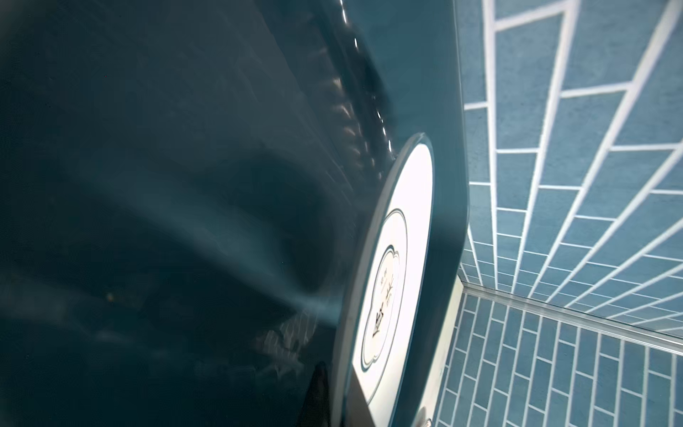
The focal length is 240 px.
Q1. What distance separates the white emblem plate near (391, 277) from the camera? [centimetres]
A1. Approximately 16.6 cm.

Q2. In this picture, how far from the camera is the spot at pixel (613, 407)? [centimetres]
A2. Approximately 60.6 cm.

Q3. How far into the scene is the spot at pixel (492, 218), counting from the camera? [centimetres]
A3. Approximately 38.7 cm.

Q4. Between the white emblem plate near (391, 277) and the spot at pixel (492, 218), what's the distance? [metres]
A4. Approximately 0.315 m.

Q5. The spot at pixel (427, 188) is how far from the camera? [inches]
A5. Approximately 6.6 in.

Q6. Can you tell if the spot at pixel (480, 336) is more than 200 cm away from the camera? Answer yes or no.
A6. No.

